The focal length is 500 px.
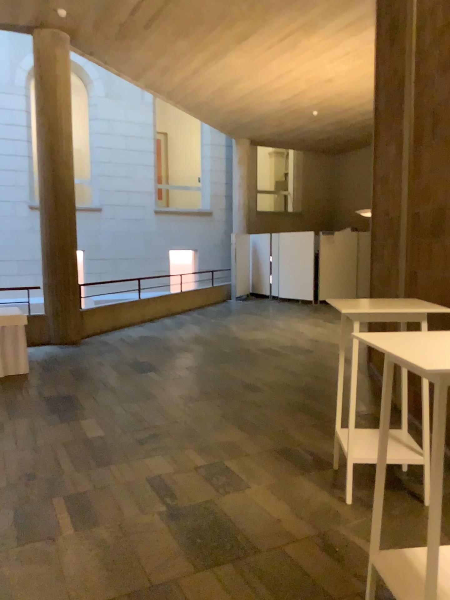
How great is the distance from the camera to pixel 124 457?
140 inches

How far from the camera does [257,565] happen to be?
93.6 inches

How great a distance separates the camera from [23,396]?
499cm

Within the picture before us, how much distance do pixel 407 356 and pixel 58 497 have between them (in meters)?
2.38

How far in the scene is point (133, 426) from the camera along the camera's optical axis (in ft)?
13.7

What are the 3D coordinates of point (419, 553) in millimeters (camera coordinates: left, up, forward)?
(-751, -997, 1910)

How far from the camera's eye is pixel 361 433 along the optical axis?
270 cm

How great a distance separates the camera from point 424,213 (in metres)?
4.22

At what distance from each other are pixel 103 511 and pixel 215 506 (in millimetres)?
646

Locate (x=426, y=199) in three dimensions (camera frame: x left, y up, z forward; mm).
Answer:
(-1702, 792, 4180)

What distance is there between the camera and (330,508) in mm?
2854

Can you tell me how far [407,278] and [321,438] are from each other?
5.36 ft

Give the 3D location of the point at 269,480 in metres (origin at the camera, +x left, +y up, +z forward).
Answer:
(-0.29, -1.20, 3.19)

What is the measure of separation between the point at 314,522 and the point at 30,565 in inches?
57.5

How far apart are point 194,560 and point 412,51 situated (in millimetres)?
3833

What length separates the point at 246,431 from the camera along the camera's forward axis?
159 inches

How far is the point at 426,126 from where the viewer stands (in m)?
4.05

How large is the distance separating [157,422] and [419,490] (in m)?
2.17
